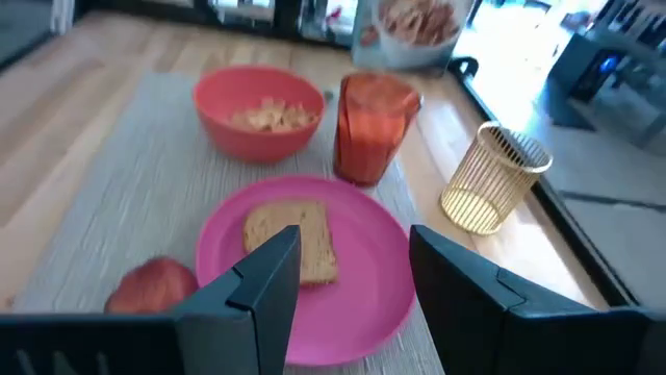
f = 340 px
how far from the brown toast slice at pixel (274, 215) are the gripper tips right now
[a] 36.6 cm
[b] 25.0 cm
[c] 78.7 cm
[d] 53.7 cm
b
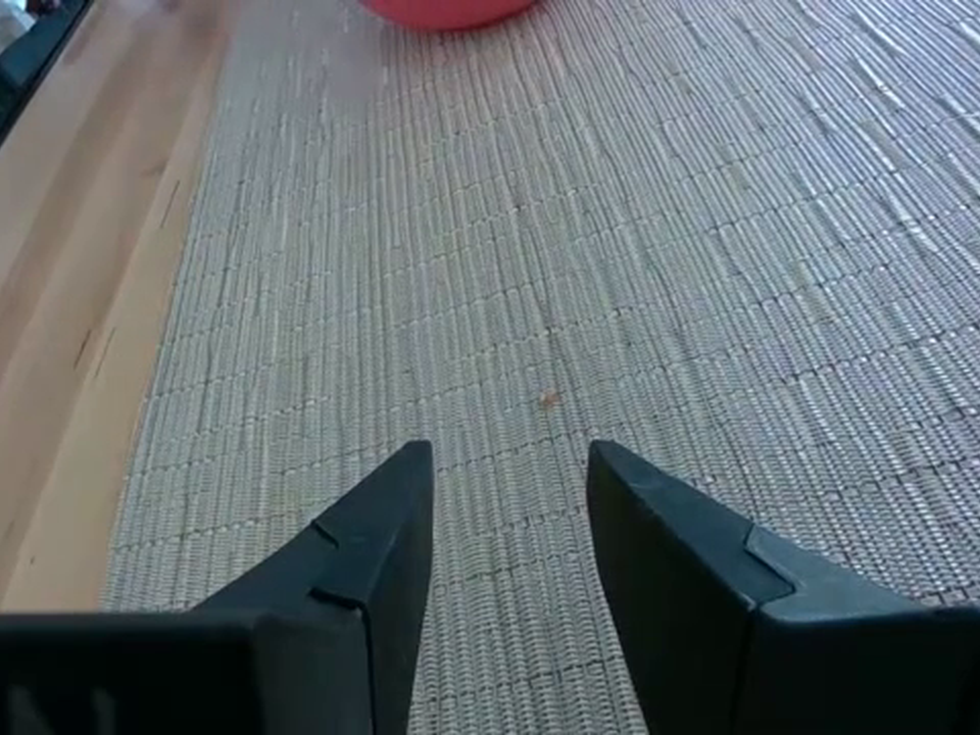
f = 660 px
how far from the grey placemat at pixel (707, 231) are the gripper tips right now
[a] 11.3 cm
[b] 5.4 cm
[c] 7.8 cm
a
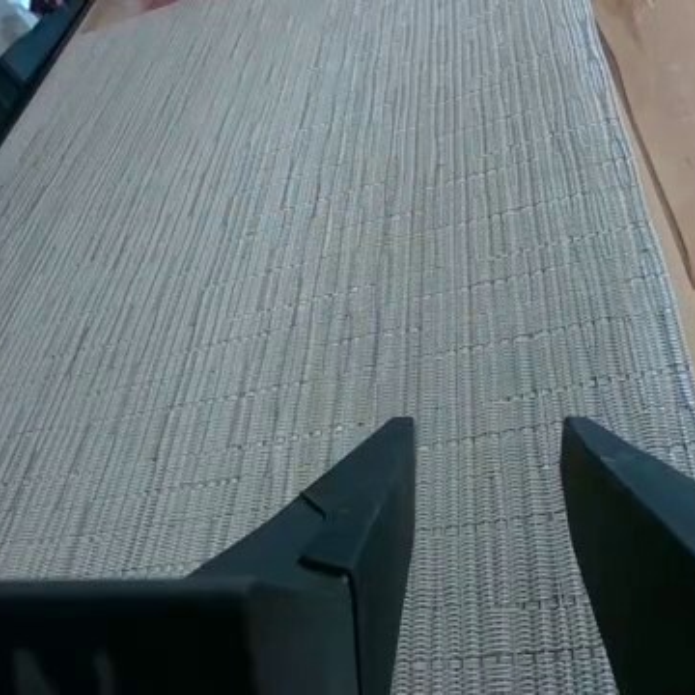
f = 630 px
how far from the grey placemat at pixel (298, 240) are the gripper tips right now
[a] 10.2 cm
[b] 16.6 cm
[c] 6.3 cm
b
